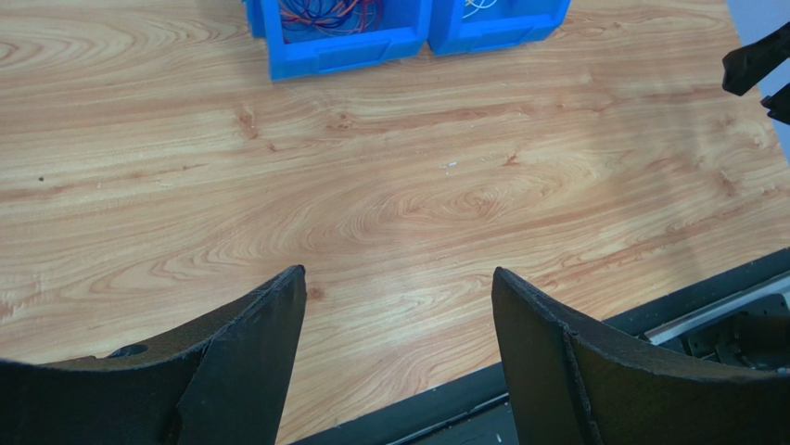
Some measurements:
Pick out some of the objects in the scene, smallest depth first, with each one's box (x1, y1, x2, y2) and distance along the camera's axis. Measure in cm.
- blue plastic bin: [245, 0, 432, 80], 37.8 cm
- blue plastic bin: [428, 0, 570, 56], 42.3 cm

